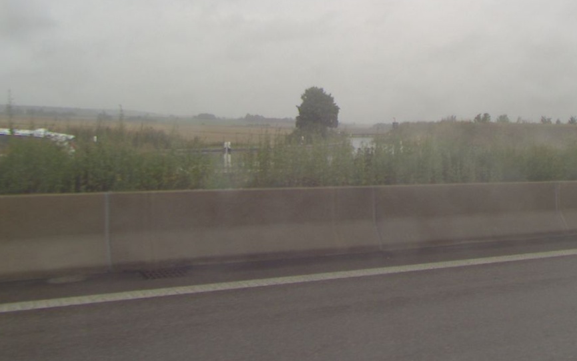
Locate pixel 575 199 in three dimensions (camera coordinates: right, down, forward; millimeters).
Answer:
(4757, 300, 10615)

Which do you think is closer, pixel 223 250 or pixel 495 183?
pixel 223 250

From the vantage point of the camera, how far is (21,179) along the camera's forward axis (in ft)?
24.4

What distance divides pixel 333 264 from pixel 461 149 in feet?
11.2

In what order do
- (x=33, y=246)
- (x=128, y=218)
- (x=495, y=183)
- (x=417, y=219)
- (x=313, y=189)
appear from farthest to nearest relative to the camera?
(x=495, y=183), (x=417, y=219), (x=313, y=189), (x=128, y=218), (x=33, y=246)

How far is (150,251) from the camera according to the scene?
7.61 meters

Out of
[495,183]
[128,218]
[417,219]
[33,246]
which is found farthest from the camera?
[495,183]

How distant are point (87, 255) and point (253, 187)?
6.92 feet

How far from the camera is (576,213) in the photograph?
34.9 feet

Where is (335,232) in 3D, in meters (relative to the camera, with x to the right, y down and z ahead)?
(0.62, 0.65, 8.61)

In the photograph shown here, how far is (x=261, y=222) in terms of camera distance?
8.32 meters

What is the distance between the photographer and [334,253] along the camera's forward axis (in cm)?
857

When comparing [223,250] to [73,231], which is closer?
[73,231]

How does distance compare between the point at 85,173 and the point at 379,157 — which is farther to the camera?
the point at 379,157

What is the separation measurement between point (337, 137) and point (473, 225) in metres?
2.35

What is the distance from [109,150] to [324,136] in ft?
10.1

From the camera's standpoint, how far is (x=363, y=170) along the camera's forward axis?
31.3 ft

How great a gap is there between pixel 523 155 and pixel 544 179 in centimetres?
69

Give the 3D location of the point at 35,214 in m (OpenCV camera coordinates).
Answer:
(-2.68, 0.34, 7.19)

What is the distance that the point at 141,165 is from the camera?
26.4 ft

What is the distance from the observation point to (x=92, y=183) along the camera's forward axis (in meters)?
8.06

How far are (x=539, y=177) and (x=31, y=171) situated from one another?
748 centimetres

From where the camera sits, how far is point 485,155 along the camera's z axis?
35.2 ft
